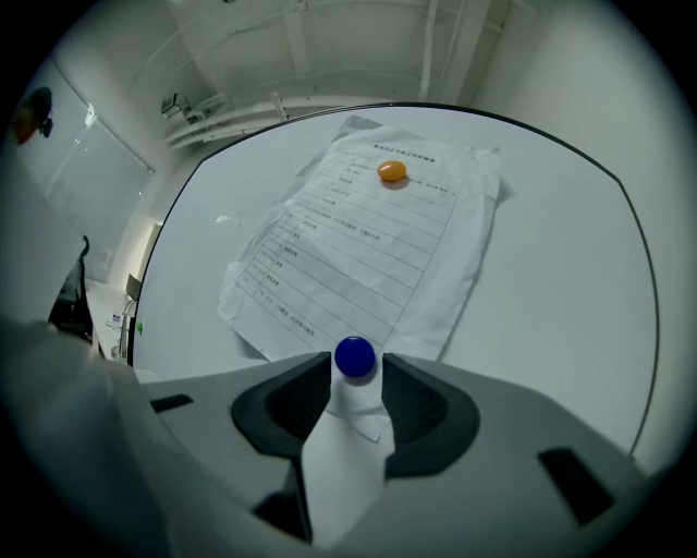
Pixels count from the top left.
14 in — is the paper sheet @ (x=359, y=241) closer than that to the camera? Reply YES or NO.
YES
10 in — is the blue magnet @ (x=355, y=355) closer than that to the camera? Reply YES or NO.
YES
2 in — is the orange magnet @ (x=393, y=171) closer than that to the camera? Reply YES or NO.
NO
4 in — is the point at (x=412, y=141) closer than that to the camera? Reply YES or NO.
NO
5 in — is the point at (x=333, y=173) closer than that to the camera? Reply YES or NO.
NO
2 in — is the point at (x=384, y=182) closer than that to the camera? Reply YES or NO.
NO
